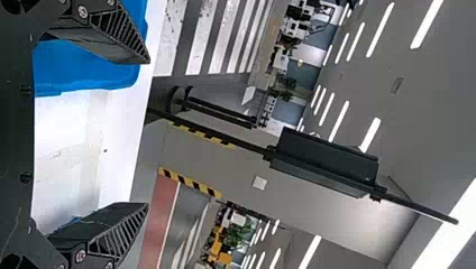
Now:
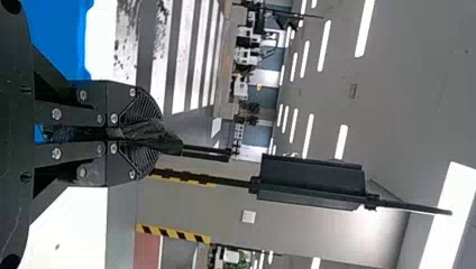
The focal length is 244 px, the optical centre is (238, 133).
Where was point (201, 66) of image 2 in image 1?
[245, 31]
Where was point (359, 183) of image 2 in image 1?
[371, 173]
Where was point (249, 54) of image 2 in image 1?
[297, 26]
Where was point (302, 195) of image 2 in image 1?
[312, 172]
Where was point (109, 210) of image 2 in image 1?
[139, 148]
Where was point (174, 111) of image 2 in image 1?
[210, 71]
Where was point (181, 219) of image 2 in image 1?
[199, 171]
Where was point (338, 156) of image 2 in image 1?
[363, 147]
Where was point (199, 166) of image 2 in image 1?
[223, 127]
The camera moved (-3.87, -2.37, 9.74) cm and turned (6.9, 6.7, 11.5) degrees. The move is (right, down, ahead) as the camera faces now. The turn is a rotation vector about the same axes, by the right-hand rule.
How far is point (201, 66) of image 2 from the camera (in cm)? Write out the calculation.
In image 1: (245, 31)
Lens distortion: small
With the camera's turn undone = (245, 31) rotated by (-6.9, -6.7, -11.5) degrees = (200, 67)
Shift in x = 200 − 201 = -1 px, too small to triangulate
Depth by eye ≈ 435.9 cm
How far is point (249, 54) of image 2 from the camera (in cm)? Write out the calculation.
In image 1: (297, 26)
Lens distortion: small
With the camera's turn undone = (297, 26) rotated by (-6.9, -6.7, -11.5) degrees = (248, 55)
Shift in x = 248 − 249 = -1 px, too small to triangulate
Depth by eye ≈ 918.1 cm
